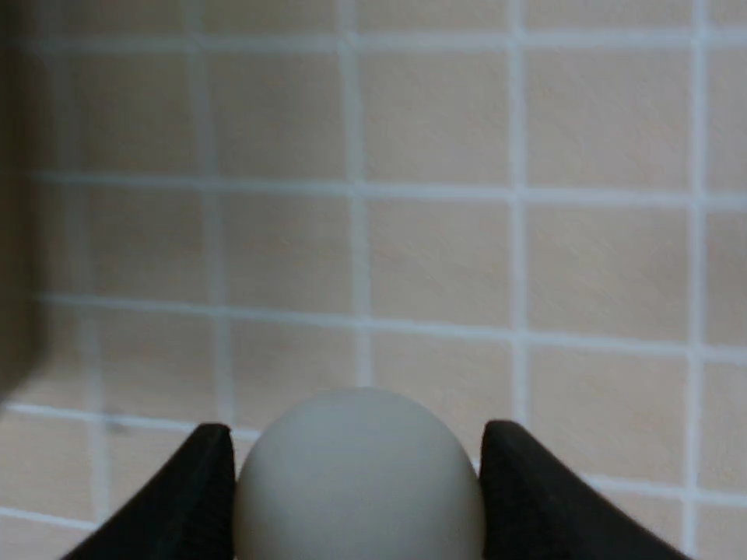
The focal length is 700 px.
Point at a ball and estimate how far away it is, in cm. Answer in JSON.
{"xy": [357, 491], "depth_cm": 9.5}
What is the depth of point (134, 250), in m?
0.240
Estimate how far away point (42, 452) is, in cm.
25.9
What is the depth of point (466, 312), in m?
0.217
